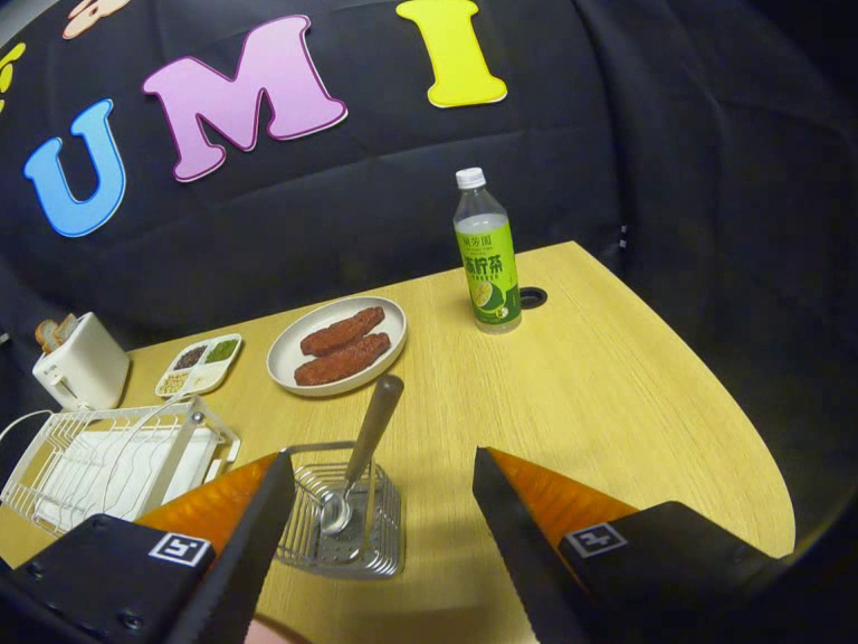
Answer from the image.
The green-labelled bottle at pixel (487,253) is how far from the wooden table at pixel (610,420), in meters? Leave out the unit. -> 0.226
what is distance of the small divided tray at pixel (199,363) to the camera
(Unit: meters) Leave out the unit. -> 0.561
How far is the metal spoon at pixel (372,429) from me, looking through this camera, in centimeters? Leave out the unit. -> 17.9
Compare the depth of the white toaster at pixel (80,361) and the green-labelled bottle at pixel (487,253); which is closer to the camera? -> green-labelled bottle
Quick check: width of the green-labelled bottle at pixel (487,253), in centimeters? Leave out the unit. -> 5.9
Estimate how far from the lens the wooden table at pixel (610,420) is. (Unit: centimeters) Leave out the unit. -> 26.4
